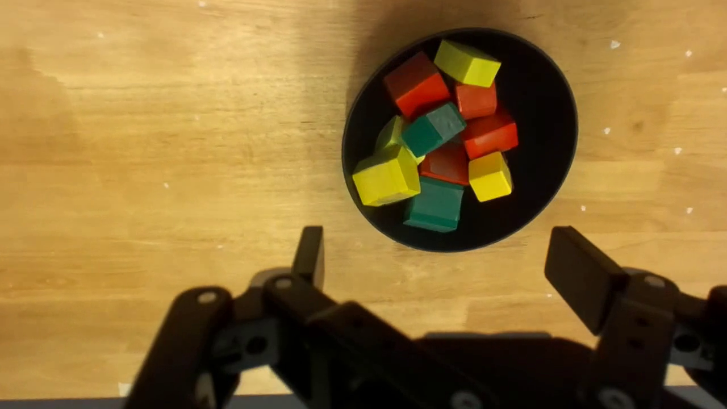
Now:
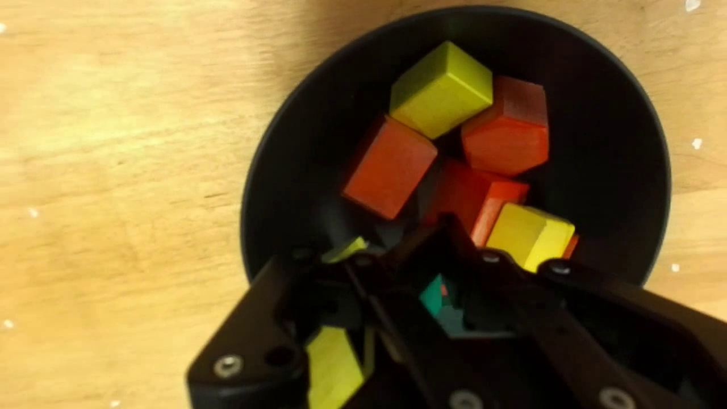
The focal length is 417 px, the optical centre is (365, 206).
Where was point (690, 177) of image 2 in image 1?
[600, 151]
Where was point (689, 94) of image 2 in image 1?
[606, 99]
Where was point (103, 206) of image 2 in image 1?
[239, 119]
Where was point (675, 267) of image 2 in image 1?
[583, 207]
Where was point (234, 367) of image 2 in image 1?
on the gripper
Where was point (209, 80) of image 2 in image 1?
[318, 51]
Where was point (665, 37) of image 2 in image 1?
[596, 62]
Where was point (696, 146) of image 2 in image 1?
[606, 132]
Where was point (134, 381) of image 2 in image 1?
[234, 233]
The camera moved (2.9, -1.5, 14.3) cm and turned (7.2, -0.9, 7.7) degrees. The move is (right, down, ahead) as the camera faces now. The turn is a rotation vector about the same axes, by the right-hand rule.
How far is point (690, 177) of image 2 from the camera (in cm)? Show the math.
Same point in image 1: (600, 151)
Lens distortion: small
Corrected for the turn = (600, 151) rotated by (-7.2, 0.9, -7.7) degrees = (600, 172)
Parallax in x = 600 - 690 = -90 px
Pixels from centre = 600 - 365 = 235 px
Depth = (focal length · move right - pixels from centre · move ahead) / parallax = (417 · 2.9 - 235 · 14.3) / (-90) = (1209.3 - 3360.5) / (-90) = -2151.2 / (-90) = 23.9 cm
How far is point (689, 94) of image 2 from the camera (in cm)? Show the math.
Same point in image 1: (606, 99)
Lens distortion: small
Corrected for the turn = (606, 99) rotated by (-7.2, 0.9, -7.7) degrees = (595, 122)
Parallax in x = 595 - 689 = -94 px
Pixels from centre = 595 - 365 = 230 px
Depth = (focal length · move right - pixels from centre · move ahead) / parallax = (417 · 2.9 - 230 · 14.3) / (-94) = (1209.3 - 3289) / (-94) = -2079.7 / (-94) = 22.1 cm
